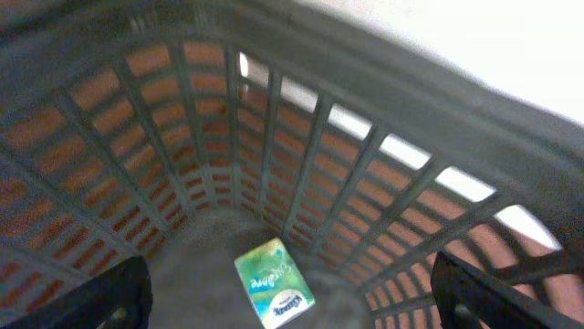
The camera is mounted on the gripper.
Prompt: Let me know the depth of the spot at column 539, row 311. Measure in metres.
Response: 0.062 metres

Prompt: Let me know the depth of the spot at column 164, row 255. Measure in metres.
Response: 0.314 metres

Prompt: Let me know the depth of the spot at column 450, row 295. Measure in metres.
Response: 0.083 metres

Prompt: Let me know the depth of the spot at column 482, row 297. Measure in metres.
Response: 0.071 metres

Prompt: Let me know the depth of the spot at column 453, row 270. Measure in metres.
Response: 0.083 metres

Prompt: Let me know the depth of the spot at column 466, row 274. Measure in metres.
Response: 0.078 metres

